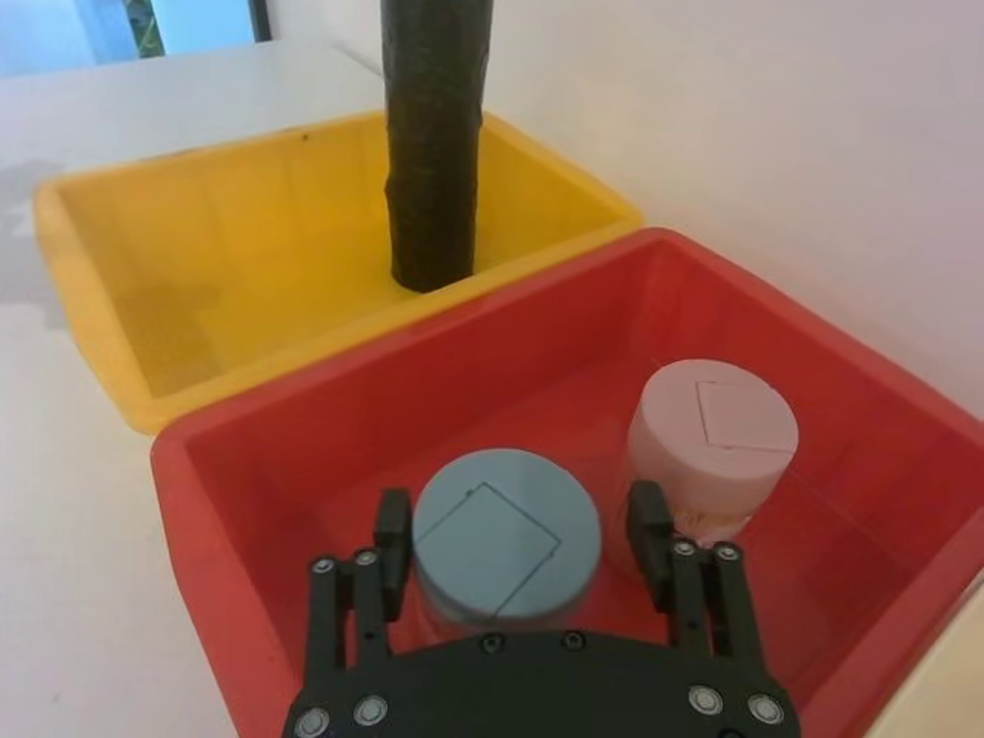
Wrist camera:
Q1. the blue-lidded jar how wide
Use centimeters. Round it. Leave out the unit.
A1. 5

